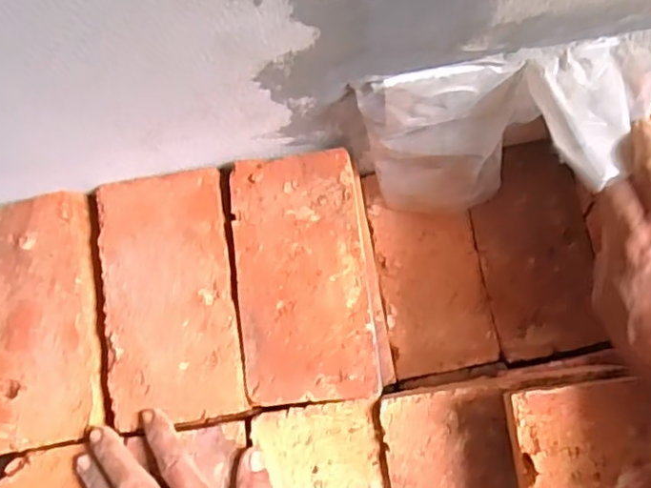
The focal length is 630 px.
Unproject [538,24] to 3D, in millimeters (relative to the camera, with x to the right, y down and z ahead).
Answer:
(121, -125, 354)

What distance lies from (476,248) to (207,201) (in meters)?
0.238

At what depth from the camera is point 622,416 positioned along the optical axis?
1.254ft

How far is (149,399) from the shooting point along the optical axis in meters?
0.470

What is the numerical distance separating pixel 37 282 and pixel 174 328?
0.372ft

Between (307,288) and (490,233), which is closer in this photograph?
(307,288)

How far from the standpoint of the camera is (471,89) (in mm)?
416

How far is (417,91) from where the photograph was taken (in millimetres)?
399

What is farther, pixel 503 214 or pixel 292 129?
pixel 503 214

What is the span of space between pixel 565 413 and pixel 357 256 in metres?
0.180

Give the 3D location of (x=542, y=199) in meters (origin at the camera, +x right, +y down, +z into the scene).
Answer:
(0.195, -0.040, 0.559)

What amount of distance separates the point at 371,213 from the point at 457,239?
0.267 ft

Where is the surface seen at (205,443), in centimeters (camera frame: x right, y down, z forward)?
(-8.5, 14.2, 45.7)

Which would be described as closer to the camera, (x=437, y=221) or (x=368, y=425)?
(x=368, y=425)

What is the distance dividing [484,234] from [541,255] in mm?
53

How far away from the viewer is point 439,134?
0.455 metres

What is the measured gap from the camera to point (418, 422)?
44.5 centimetres

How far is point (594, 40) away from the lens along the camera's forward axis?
1.254ft

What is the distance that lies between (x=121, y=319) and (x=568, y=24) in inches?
14.45

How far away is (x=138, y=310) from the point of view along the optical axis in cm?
48.2

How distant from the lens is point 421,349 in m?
0.546
